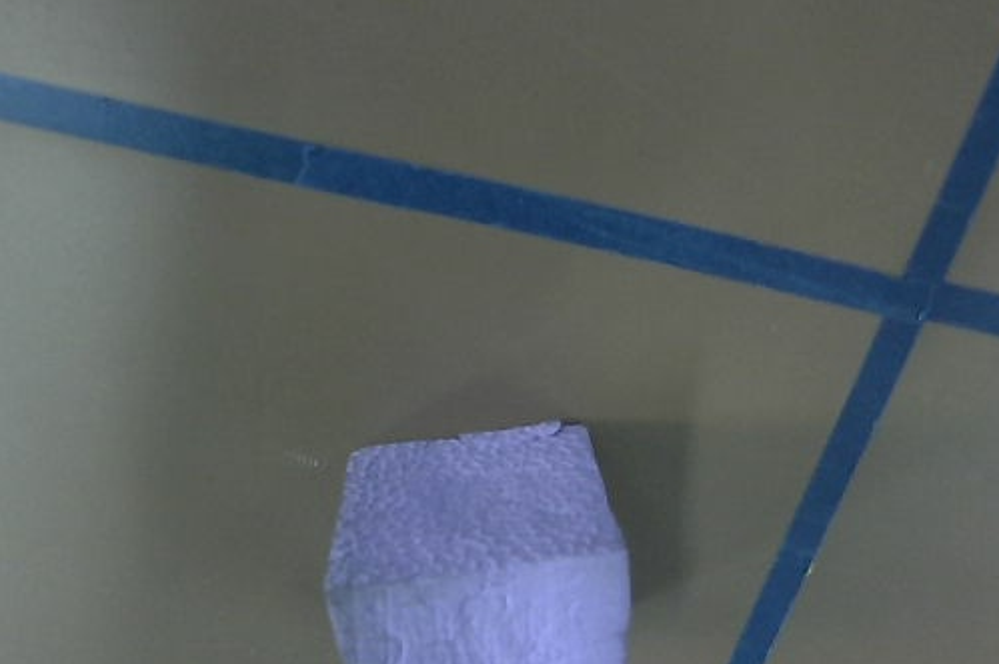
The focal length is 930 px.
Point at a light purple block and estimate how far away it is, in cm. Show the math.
Position in the image: (479, 563)
Edge pixels: (340, 643), (627, 603)
Size in the image = sqrt((627 - 340)**2 + (643 - 603)**2) = 290 px
Actual size ~ 5.5 cm
Depth = focal length * actual size / size in the image = 930 * 5.5 / 290 = 17.6 cm
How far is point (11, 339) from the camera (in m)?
0.21
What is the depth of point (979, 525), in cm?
23.2
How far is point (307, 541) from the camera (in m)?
0.23
